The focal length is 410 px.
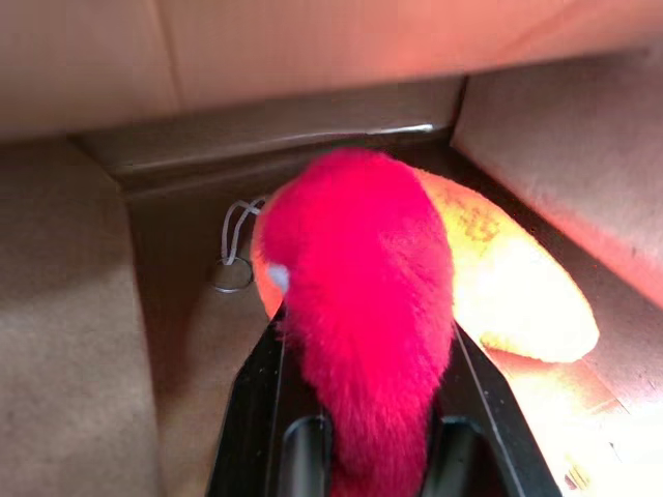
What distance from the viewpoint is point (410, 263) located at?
0.065 metres

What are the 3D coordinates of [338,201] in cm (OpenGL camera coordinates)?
(0.2, 0.8, -7.2)

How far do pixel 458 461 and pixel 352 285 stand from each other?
0.096 ft

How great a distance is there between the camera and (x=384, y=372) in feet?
0.192

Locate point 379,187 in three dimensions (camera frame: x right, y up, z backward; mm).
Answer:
(10, 11, -74)

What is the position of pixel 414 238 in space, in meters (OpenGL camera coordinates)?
(0.015, 0.002, -0.068)

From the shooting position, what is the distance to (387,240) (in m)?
0.066

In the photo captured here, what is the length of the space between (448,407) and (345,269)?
0.025m

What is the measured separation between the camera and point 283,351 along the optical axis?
0.208 ft

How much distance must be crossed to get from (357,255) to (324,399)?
22 mm

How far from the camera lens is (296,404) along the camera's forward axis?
0.191 ft

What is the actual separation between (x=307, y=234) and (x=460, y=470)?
1.68 inches

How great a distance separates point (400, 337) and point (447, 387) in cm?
1.0

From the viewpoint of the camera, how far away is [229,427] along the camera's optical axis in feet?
0.190

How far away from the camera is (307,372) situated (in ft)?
0.199

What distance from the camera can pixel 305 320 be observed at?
0.063 metres

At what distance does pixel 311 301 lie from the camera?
0.063 metres
